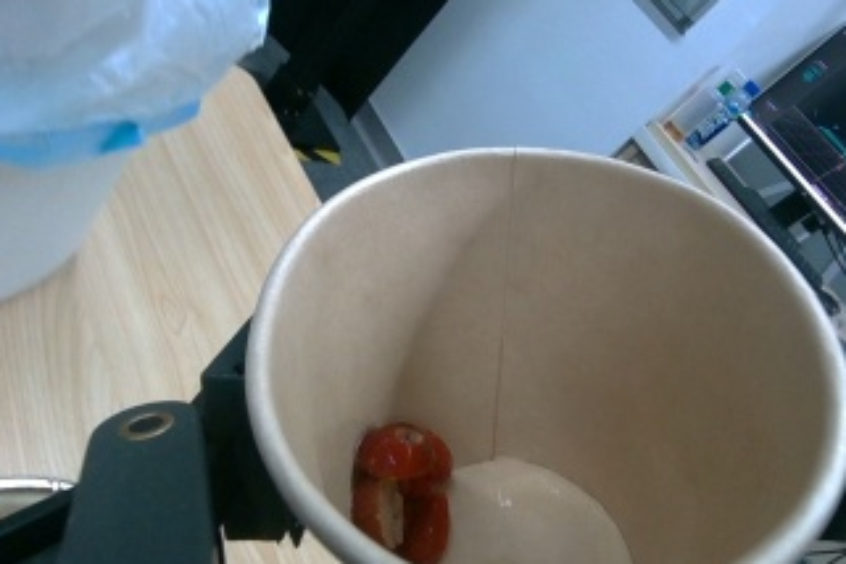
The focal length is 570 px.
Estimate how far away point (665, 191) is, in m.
0.094
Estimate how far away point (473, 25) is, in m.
1.642
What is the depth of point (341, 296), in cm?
9.1
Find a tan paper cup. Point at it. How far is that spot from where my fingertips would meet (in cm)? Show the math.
Where the fingertips would meet: pixel (512, 304), depth ≈ 11.2 cm
Tan paper cup: pixel (544, 365), depth ≈ 12.9 cm
Ahead = object depth - fingertip depth = 12.9 - 11.2 = 1.7 cm
Right of the fingertips ≈ 0.8 cm
Down from the fingertips ≈ 1.5 cm
Total distance = √(ahead² + right² + down²) = √(1.7² + 0.8² + 1.5²) = 2.4 cm
